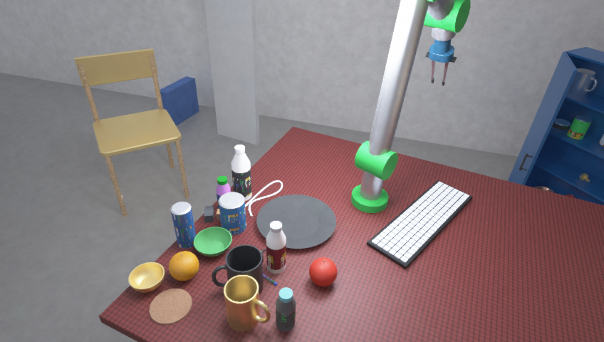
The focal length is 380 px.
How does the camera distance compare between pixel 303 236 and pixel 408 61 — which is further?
pixel 303 236

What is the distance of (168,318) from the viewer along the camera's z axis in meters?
0.893

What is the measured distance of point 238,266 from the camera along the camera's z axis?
98.5cm

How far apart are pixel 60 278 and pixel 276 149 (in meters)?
1.341

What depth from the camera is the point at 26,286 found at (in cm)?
188.6

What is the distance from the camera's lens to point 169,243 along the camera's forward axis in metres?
2.156

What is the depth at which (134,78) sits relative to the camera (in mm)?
2312

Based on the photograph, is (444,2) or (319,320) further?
(444,2)

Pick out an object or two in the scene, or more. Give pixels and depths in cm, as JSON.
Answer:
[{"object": "can", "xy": [233, 212], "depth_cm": 107.1}, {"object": "block", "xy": [209, 214], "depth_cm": 115.5}, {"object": "bottle", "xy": [276, 249], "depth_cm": 96.2}, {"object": "mug", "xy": [242, 263], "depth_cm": 98.5}]

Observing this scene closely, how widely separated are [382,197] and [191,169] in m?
1.838

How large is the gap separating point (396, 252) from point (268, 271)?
1.183 ft

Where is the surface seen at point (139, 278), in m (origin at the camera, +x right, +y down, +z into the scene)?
(-0.414, 0.275, 0.975)

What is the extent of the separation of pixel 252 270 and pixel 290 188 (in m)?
0.471

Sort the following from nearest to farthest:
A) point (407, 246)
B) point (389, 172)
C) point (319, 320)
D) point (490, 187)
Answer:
point (319, 320), point (407, 246), point (389, 172), point (490, 187)

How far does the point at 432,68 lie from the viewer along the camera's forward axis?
126.5 cm

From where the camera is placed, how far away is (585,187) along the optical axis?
2.019 metres

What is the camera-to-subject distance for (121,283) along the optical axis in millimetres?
1920

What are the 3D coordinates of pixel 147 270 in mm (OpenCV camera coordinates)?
(-400, 257, 989)
